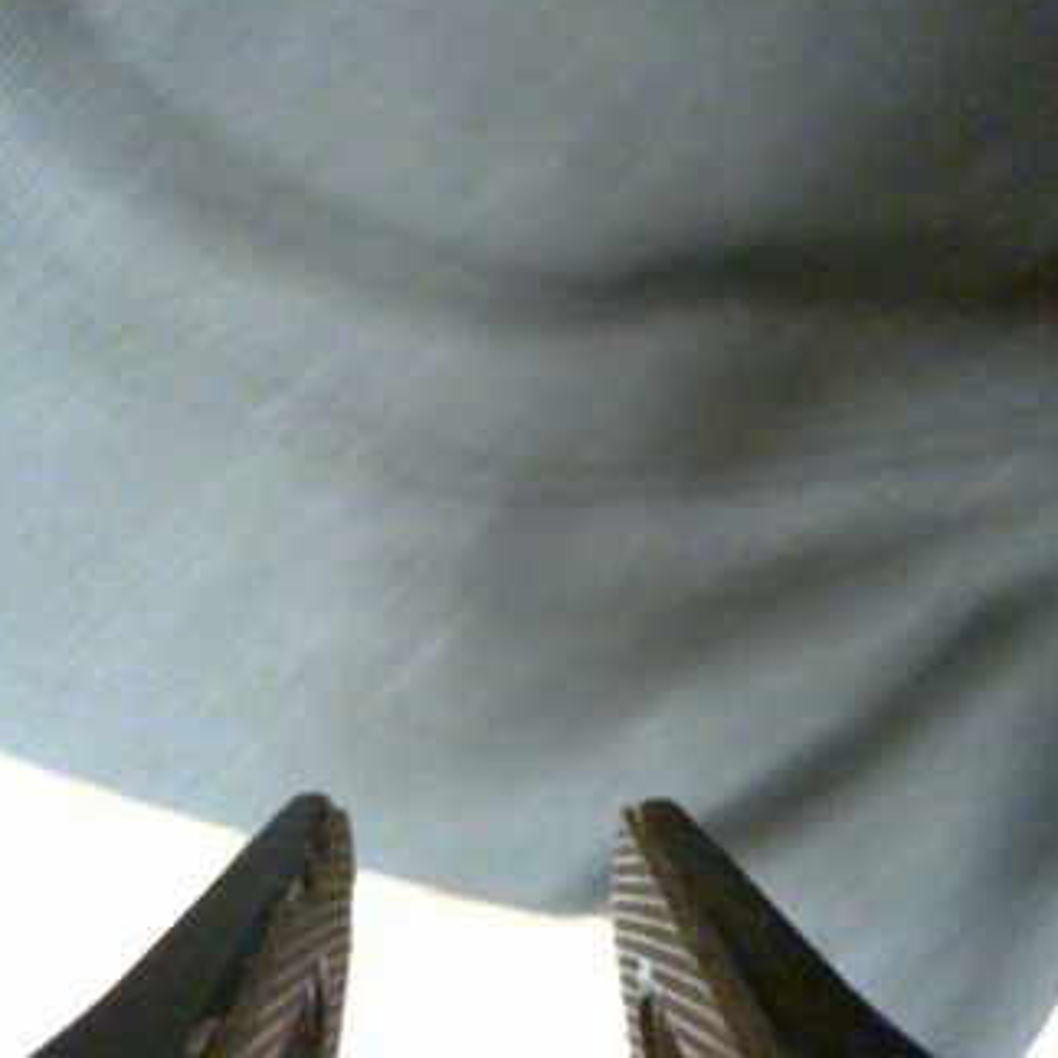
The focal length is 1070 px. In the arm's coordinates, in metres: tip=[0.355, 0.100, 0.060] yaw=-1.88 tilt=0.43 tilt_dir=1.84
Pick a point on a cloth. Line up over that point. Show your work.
Cloth: at (506, 355)
Spot straight below the gripper: (646, 466)
Gap right in the picture: about -0.020 m
Gap up in the picture: about 0.013 m
Picture right, in the arm's axes = (cos(yaw), sin(yaw)) = (cos(-1.88), sin(-1.88)) = (-0.304, -0.953)
Picture up, in the arm's axes = (-sin(yaw), cos(yaw)) = (0.953, -0.304)
Move = gap right * picture right + gap up * picture up = -0.020 * (-0.304, -0.953) + 0.013 * (0.953, -0.304) = (0.018, 0.015) m
Target = tip + move = (0.355, 0.100) + (0.018, 0.015) = (0.373, 0.115) m
Distance to move = sqrt(0.018^2 + 0.015^2) = 0.023 m
Lined up before moving (within 0.02 m)? 0.023 >= 0.02, so no
